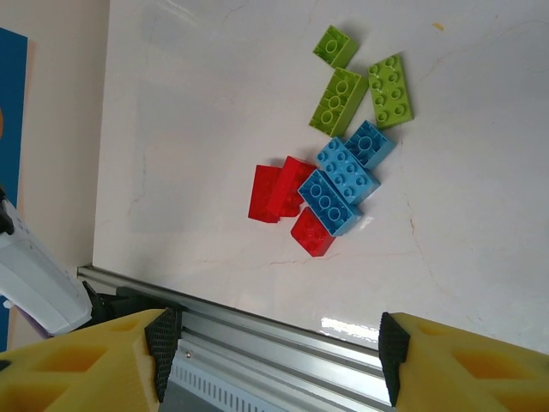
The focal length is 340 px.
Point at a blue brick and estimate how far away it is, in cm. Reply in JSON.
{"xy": [338, 216], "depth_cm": 33.2}
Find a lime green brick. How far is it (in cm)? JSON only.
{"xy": [336, 47], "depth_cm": 33.5}
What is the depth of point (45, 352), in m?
0.066
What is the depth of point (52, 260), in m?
0.407
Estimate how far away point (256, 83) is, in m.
0.434
